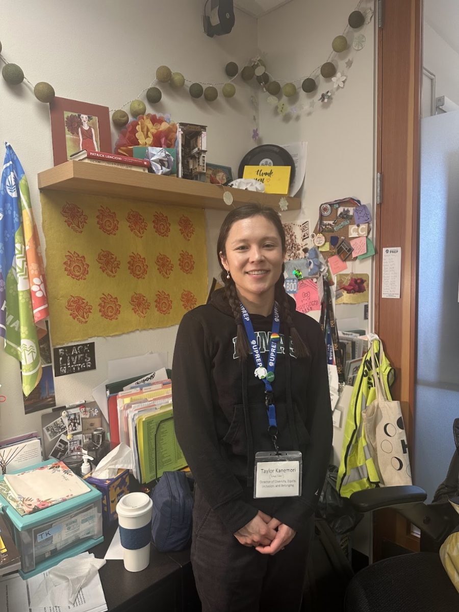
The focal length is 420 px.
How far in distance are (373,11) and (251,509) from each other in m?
1.95

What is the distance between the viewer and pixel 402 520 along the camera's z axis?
178 centimetres

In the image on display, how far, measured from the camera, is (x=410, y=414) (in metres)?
1.74

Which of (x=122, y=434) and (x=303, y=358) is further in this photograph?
(x=122, y=434)

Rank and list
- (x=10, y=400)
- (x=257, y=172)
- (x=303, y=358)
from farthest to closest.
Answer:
(x=257, y=172), (x=10, y=400), (x=303, y=358)

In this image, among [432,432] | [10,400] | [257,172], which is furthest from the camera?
[257,172]

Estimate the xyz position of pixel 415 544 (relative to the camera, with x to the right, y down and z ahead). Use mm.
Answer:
(775, 994, 1762)

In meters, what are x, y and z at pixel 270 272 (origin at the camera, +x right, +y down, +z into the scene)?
(0.11, -0.09, 1.13)

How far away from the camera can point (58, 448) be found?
155 cm

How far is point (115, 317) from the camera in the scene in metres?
1.73

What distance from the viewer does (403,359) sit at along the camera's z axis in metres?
1.74

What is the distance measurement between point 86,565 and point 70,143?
4.53ft

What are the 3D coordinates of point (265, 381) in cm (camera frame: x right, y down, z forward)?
(9, 20, 110)

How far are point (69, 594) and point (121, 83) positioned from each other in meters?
1.77

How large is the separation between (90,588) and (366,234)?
5.26 feet

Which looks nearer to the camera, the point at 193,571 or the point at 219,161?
the point at 193,571

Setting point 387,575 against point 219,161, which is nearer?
point 387,575

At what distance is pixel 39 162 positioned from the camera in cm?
150

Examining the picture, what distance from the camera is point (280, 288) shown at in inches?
49.4

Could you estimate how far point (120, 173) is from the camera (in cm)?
140

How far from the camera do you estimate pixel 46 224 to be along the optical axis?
59.7 inches

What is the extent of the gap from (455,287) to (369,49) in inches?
41.8

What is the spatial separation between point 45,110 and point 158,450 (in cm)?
129
